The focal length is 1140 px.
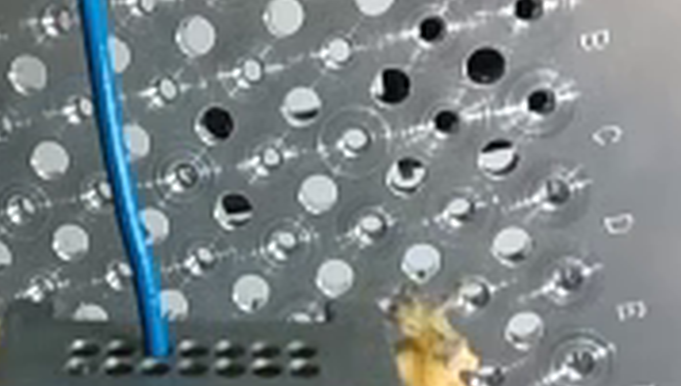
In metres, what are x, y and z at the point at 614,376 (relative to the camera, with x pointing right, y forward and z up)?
(0.063, 0.273, -0.043)

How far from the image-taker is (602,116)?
26.3 cm

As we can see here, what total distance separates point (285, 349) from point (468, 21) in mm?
156

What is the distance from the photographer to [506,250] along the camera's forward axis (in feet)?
0.88

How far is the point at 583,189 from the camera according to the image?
266 millimetres

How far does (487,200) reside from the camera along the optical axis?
266mm

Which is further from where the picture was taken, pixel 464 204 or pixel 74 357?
pixel 464 204

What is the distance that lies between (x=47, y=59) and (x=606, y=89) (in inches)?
4.90

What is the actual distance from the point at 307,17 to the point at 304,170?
0.112 feet

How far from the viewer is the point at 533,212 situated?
0.875 ft

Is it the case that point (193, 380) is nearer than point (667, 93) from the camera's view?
Yes

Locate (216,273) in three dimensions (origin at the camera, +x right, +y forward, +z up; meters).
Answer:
(-0.029, 0.271, -0.019)

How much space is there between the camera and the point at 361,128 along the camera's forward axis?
0.26m

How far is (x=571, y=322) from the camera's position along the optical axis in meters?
0.27

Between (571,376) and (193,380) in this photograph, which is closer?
(193,380)

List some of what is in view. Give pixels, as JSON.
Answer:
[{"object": "cable", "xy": [105, 78]}]

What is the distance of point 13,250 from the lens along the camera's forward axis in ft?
0.89

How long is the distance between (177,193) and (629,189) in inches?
3.98
